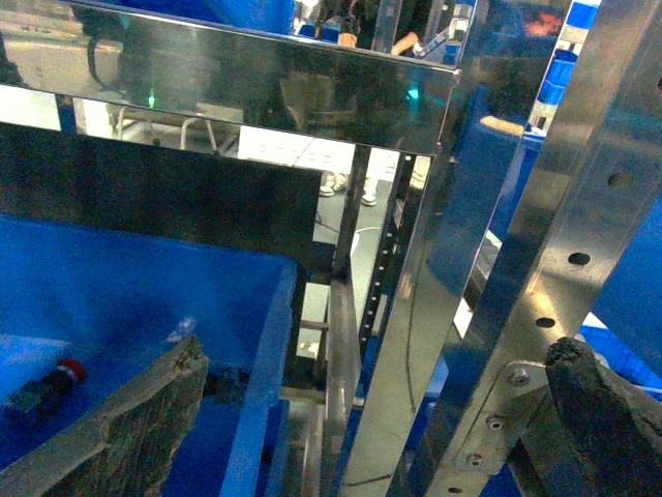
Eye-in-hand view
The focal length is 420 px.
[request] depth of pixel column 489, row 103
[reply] 17.1 centimetres.
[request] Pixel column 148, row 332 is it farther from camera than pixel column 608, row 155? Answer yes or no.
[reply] Yes.
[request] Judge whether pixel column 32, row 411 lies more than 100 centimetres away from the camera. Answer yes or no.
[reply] No.
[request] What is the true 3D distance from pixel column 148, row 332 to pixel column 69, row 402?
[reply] 11.1 centimetres.
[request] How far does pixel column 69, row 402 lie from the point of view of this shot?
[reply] 46.0 centimetres.
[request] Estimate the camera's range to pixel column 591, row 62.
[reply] 20.8 centimetres.
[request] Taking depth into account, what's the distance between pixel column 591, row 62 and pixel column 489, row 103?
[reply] 8.2 centimetres.
